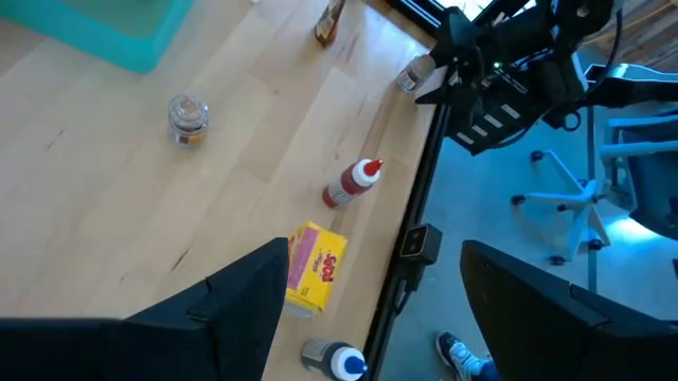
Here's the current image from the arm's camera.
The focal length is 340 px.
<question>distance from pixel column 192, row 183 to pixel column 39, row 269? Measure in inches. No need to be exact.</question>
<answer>6 inches</answer>
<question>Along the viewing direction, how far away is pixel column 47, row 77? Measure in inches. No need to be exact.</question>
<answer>14 inches</answer>
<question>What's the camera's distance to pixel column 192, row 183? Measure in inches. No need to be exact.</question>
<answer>15 inches</answer>
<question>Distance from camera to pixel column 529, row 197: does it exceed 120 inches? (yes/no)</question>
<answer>no</answer>
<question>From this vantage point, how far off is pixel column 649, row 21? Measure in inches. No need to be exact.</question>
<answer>107 inches</answer>
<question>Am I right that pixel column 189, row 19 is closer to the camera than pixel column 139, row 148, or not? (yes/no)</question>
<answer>no</answer>
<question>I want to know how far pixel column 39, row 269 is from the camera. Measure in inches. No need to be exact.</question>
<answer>12 inches</answer>
